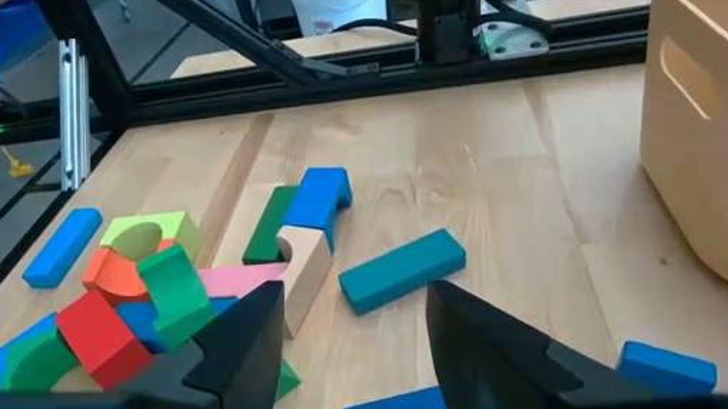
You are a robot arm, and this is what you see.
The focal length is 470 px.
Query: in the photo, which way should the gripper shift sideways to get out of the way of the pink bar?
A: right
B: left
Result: A
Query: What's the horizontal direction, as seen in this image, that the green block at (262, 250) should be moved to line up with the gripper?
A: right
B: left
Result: A
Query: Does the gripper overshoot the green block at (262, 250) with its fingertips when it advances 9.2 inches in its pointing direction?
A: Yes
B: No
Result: A
